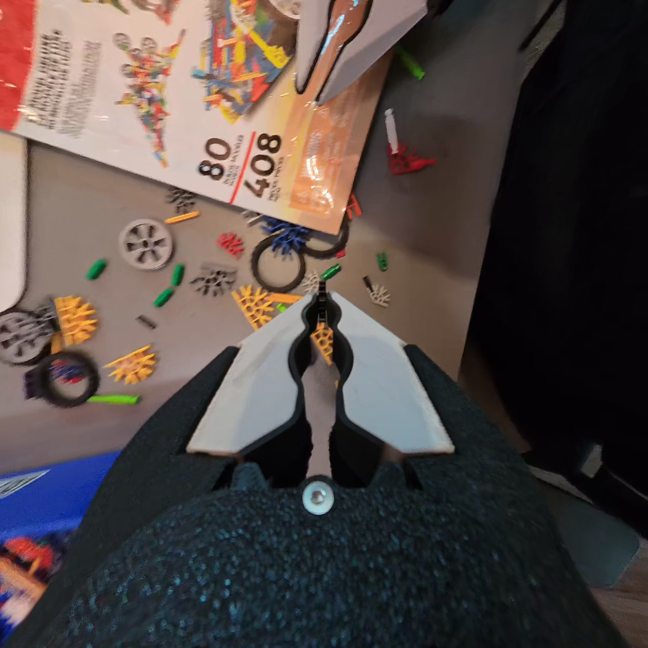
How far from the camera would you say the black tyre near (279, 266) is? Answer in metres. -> 0.22 metres
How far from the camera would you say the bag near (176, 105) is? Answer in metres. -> 0.20 metres
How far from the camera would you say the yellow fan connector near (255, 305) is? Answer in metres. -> 0.22 metres
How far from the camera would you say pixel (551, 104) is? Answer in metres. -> 0.19 metres
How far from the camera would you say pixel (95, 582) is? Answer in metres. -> 0.04 metres
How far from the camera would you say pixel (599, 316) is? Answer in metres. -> 0.17 metres
